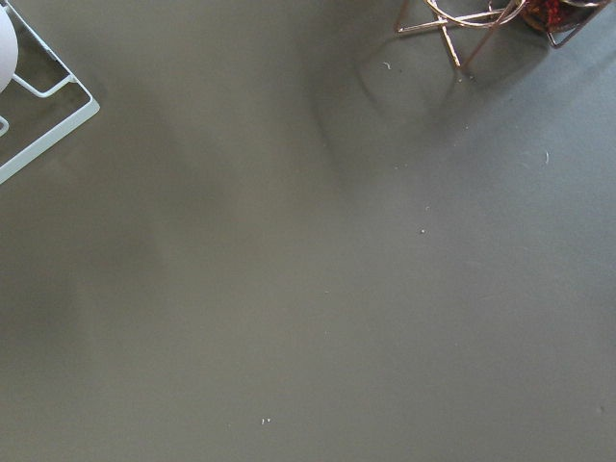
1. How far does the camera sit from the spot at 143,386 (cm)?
30
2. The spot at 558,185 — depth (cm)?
35
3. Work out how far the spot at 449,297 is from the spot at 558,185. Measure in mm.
129
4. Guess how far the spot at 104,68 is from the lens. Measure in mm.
341
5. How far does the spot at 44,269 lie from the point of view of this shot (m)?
0.31
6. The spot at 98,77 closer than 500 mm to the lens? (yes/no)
yes
